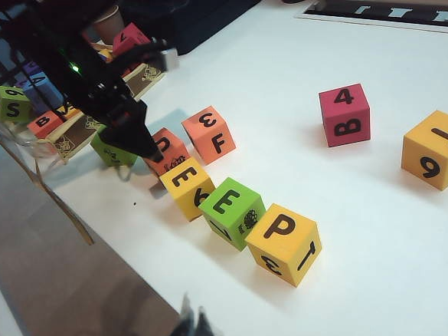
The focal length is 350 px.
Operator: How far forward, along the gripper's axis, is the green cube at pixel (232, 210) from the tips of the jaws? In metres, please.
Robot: 0.235 m
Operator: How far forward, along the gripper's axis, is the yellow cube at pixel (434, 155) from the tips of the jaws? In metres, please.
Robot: 0.248 m
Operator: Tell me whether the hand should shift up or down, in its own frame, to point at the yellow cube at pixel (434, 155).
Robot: Down
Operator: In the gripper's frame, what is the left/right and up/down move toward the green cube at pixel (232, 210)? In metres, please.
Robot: Right: 0.009 m, down: 0.134 m
